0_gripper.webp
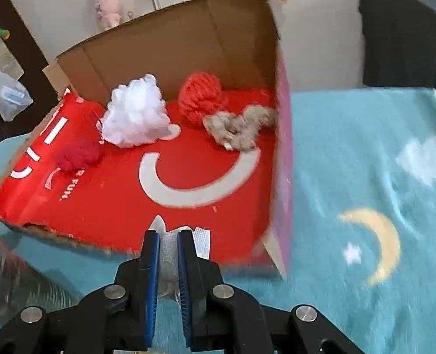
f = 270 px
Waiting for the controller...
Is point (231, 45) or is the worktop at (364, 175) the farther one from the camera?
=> point (231, 45)
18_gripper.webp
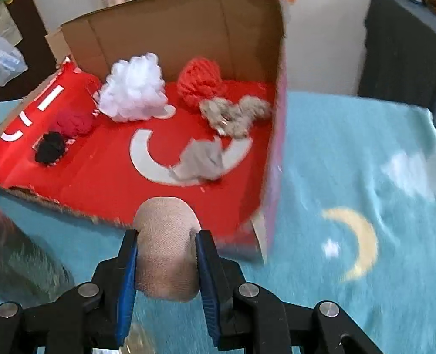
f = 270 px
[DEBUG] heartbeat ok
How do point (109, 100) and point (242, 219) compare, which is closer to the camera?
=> point (242, 219)
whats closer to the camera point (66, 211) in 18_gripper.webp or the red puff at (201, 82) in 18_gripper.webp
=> point (66, 211) in 18_gripper.webp
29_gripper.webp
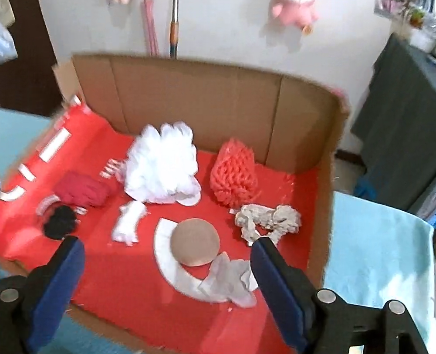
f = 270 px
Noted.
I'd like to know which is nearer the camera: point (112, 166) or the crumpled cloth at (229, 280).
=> crumpled cloth at (229, 280)
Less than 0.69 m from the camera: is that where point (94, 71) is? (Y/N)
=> Y
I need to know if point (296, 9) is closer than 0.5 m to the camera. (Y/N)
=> N
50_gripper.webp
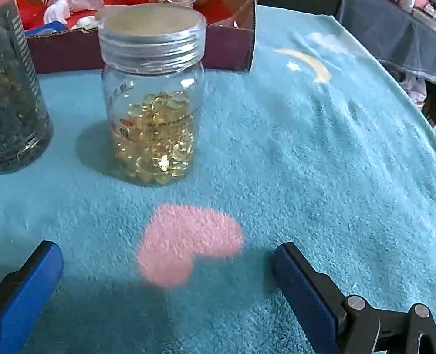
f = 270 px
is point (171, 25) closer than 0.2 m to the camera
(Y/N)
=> Y
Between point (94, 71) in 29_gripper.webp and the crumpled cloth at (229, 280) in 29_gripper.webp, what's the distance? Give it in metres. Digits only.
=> 0.313
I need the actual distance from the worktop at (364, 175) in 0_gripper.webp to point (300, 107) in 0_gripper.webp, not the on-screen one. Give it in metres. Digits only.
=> 0.128
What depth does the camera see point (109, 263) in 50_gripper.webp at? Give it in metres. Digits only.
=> 0.104
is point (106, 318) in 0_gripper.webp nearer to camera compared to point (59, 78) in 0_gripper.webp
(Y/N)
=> Y
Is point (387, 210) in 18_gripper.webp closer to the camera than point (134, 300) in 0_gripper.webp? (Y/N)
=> N
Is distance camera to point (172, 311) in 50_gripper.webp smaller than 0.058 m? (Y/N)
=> N
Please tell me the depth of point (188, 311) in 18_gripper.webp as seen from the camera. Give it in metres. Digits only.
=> 0.176
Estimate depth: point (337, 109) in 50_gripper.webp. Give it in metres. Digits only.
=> 0.202
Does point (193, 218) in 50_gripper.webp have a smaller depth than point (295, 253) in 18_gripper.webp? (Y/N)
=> Y
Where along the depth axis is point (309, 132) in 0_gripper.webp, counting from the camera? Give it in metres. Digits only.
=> 0.282
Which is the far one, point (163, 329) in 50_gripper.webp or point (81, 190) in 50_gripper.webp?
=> point (81, 190) in 50_gripper.webp
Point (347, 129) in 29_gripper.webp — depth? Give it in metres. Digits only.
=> 1.251
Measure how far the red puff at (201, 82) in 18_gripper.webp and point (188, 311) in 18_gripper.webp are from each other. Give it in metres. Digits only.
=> 0.243
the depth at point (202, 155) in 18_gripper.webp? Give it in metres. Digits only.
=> 0.254
